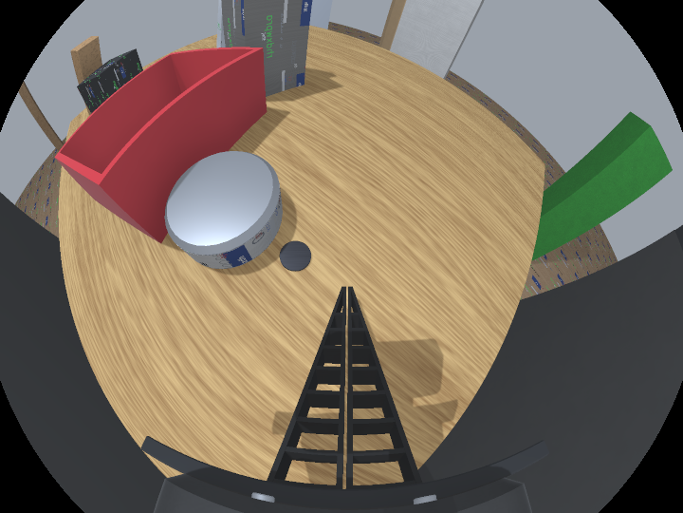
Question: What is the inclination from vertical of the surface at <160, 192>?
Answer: around 0 deg

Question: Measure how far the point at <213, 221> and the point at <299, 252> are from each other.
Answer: around 6 cm

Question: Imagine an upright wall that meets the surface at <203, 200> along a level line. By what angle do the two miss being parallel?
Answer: around 90 deg

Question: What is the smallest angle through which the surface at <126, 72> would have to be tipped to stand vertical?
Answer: around 0 deg

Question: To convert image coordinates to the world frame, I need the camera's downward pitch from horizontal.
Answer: around 67 deg

